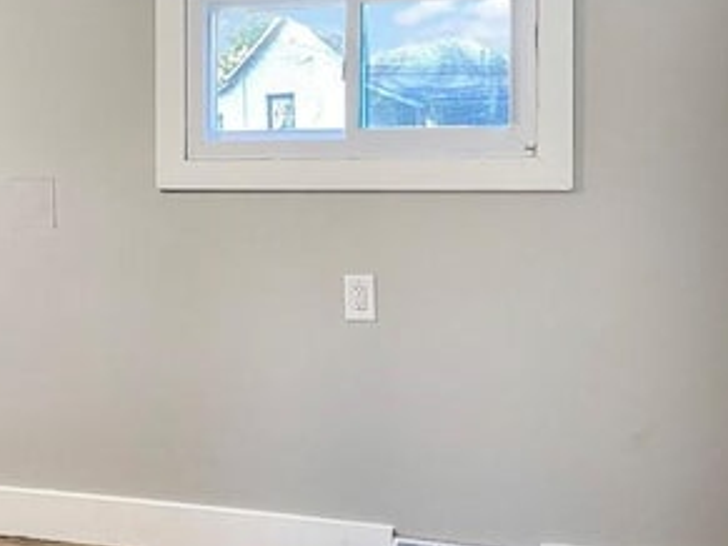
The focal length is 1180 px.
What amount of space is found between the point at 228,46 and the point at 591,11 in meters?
1.03

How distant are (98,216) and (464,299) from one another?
1.13 m

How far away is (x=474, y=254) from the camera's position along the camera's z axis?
3283 millimetres

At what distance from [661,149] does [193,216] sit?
1.31 meters

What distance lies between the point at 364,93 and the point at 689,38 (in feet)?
2.80

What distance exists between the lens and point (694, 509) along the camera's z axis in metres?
3.19

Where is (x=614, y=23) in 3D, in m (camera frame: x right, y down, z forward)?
(0.64, -0.65, 3.17)

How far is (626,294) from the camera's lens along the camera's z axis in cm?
320

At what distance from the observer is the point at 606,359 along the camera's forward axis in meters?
3.22

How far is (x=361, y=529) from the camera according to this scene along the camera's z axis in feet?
11.1

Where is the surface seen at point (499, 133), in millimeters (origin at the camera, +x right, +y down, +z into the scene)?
(358, -376, 3254)

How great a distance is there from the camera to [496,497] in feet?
10.8

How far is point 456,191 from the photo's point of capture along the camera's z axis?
3.28m

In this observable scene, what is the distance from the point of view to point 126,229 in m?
3.52

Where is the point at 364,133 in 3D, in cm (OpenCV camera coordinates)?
(0, -39, 334)

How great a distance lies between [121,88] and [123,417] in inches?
39.4

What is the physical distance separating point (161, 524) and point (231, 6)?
1.56 m

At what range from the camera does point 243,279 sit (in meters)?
3.43
